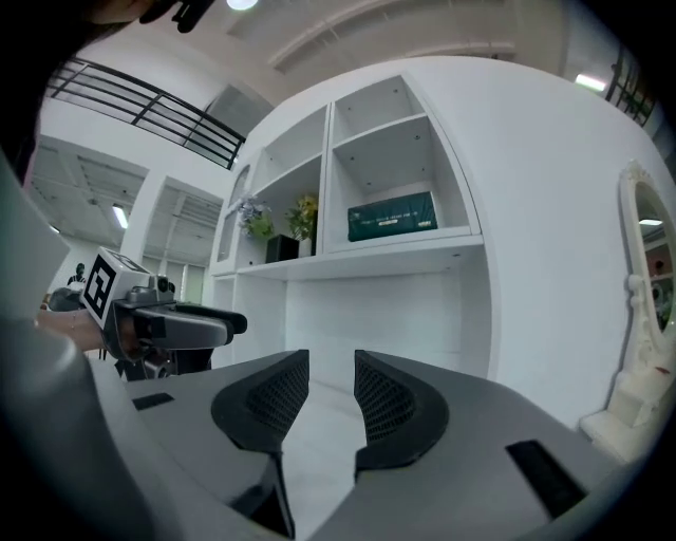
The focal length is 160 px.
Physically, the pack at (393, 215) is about 6.1 in in length.
